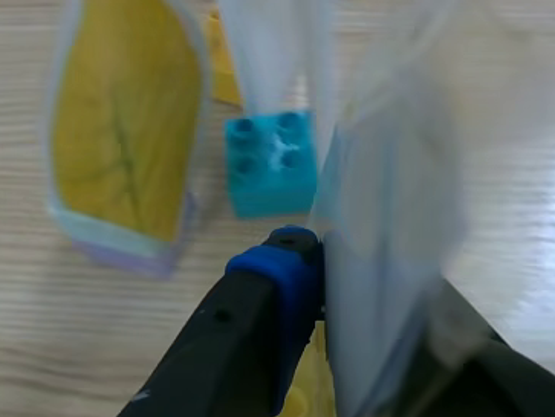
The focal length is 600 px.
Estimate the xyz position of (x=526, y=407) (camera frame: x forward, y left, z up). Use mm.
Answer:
(74, -31, -25)

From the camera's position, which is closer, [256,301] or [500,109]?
[256,301]

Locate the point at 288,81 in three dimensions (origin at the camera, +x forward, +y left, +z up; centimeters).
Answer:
(23.4, -0.4, 4.9)

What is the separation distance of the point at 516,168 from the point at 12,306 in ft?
0.629

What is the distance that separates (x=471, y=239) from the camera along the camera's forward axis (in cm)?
20.9

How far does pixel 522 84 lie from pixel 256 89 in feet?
0.354

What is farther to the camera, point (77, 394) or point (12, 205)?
point (12, 205)

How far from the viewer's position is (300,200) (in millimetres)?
214

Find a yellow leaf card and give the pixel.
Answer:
(123,126)

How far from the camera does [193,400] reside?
0.076 m

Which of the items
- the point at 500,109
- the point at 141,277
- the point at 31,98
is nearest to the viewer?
the point at 141,277

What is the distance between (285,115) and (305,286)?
11.0cm

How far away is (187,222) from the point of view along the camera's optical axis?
0.734 feet

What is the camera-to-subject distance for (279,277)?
112 mm

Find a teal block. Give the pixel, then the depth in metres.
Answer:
(271, 161), 0.211 metres

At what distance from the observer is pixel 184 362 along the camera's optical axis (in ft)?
0.276

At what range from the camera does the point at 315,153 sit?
214 mm

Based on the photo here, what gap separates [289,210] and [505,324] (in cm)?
8.3

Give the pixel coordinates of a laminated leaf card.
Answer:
(398,219)

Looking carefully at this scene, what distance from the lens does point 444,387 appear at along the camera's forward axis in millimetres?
94
